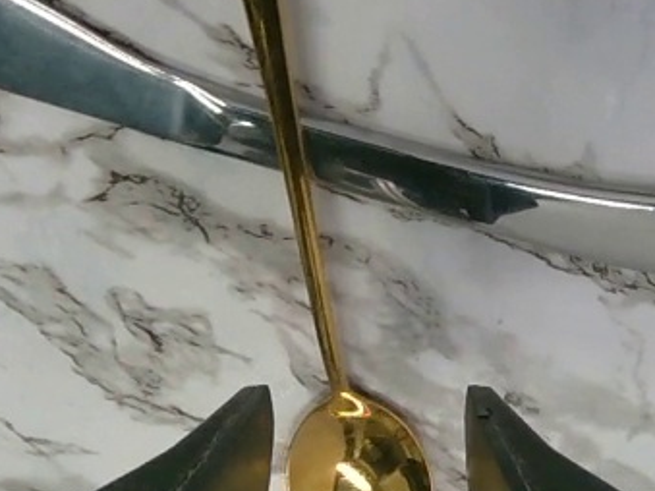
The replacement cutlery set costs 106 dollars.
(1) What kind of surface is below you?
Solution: A white and grey marble-patterned surface
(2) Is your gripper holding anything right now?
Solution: No, my gripper is open and its fingers don't appear to be holding anything.
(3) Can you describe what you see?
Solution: I see a gold spoon lying across a shiny silver utensil on a marble-patterned surface, with my two gripper fingers at the bottom of the view.
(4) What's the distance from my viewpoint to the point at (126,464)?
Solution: Estimated at 8.7 inches.
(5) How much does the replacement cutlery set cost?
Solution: The replacement cutlery set costs 106 dollars.
